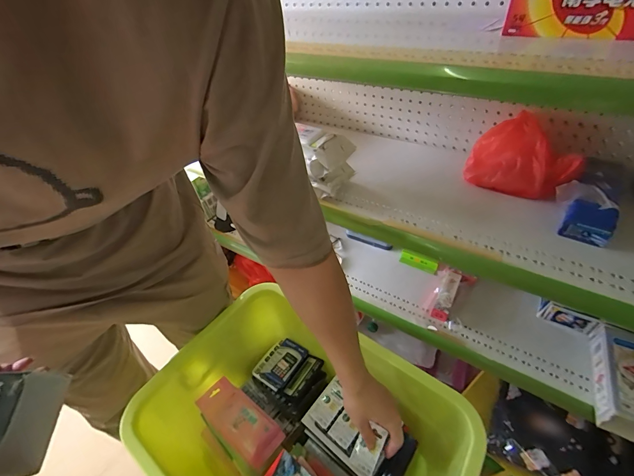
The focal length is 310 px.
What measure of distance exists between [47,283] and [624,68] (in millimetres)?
739

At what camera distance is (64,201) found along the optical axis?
26.1 cm

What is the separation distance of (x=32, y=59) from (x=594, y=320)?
0.935m

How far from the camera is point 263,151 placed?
0.255 metres

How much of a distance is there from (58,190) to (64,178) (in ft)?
0.057

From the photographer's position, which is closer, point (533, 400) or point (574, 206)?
point (574, 206)

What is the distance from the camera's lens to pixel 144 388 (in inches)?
21.37

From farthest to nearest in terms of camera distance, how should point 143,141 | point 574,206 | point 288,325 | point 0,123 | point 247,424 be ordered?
point 288,325, point 247,424, point 574,206, point 143,141, point 0,123

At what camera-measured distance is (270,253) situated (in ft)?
1.090

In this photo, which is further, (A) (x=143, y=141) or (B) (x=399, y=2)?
(B) (x=399, y=2)

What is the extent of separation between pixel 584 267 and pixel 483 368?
1.053 feet

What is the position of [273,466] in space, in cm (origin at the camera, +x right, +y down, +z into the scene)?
(-6.8, 35.6, 48.6)

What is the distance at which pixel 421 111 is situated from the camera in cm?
78.9

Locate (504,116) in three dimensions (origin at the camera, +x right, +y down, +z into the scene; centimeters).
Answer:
(41.5, -26.9, 69.2)

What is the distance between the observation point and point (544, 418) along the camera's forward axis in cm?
79.2

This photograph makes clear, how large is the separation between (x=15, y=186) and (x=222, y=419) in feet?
1.864

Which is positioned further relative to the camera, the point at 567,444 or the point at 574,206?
the point at 567,444

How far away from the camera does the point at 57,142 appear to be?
0.213 metres

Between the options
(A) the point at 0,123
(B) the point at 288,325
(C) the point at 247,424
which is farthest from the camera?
(B) the point at 288,325

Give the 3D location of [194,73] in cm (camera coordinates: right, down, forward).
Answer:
(-7.9, -10.6, 20.2)

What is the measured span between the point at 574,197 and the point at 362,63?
0.447 metres

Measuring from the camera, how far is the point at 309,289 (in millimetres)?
381

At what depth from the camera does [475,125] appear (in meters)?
0.758
